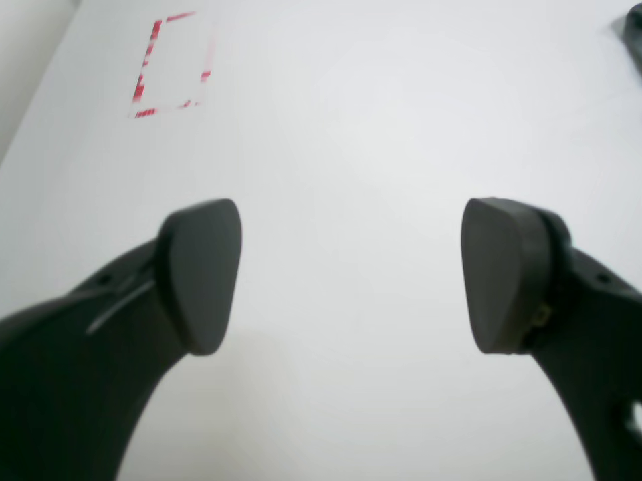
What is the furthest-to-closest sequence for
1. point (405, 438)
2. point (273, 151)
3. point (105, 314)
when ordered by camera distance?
point (273, 151)
point (405, 438)
point (105, 314)

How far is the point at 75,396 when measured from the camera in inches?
2.46

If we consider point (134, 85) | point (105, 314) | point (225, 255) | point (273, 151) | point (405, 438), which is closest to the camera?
point (105, 314)

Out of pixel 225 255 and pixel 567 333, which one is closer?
pixel 567 333

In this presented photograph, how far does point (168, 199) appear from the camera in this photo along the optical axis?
0.307 meters

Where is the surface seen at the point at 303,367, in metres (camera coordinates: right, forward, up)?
(-0.009, 0.202, -0.070)

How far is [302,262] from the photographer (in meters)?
0.233

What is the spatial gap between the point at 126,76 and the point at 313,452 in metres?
0.424

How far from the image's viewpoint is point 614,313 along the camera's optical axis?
58 millimetres

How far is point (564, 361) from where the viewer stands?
6.9 centimetres

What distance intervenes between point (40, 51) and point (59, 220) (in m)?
0.361

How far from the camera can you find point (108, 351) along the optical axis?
2.69 inches

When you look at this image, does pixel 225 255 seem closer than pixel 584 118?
Yes

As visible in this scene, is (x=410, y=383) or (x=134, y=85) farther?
(x=134, y=85)

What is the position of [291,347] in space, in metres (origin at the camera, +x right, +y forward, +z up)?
(-0.016, 0.211, -0.062)

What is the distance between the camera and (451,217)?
0.209m

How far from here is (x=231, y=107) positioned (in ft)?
1.089

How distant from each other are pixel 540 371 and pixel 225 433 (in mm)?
166

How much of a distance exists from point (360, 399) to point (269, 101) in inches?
9.74

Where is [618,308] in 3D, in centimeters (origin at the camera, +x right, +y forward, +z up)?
(5.1, 5.7, -1.2)

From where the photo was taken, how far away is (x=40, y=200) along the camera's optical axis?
14.61 inches

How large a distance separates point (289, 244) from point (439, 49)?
0.632ft

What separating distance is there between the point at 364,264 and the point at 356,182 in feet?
0.199
